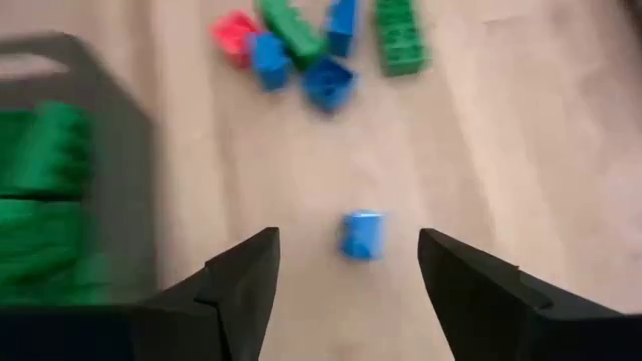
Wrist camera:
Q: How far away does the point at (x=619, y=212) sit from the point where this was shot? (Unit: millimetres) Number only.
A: 242
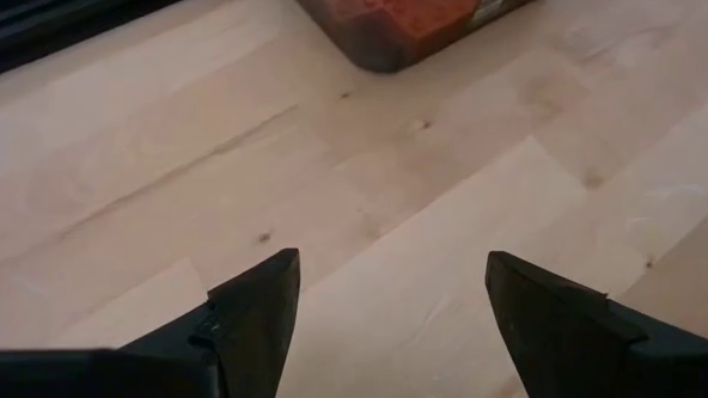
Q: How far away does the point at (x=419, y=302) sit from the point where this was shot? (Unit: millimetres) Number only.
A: 190
